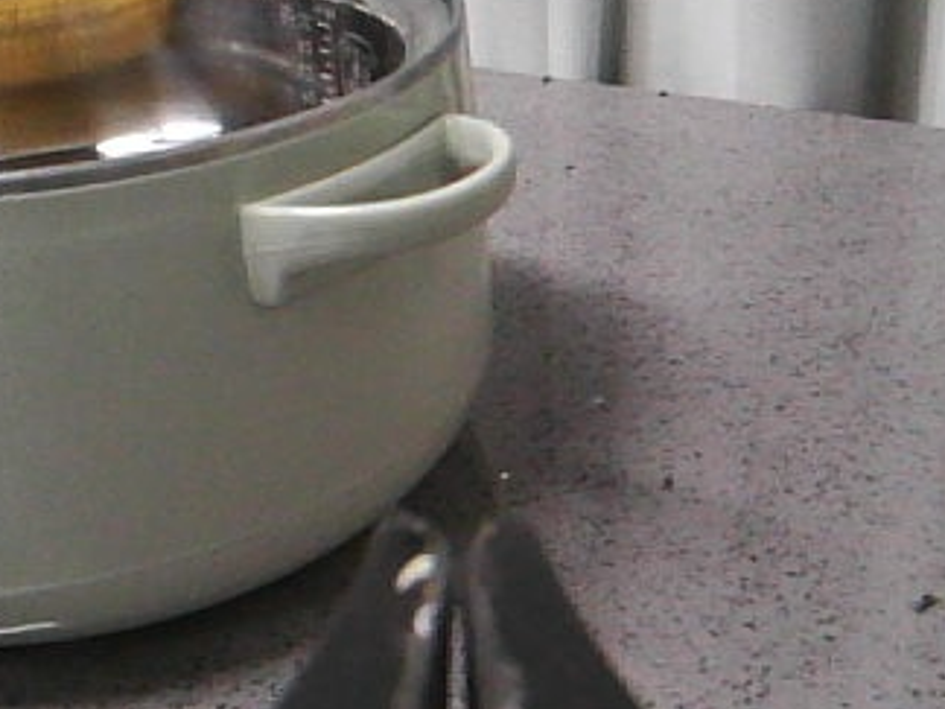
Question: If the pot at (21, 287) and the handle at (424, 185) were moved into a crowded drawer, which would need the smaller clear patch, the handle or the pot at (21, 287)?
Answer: the handle

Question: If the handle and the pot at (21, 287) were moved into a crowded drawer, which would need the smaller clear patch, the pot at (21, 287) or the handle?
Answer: the handle

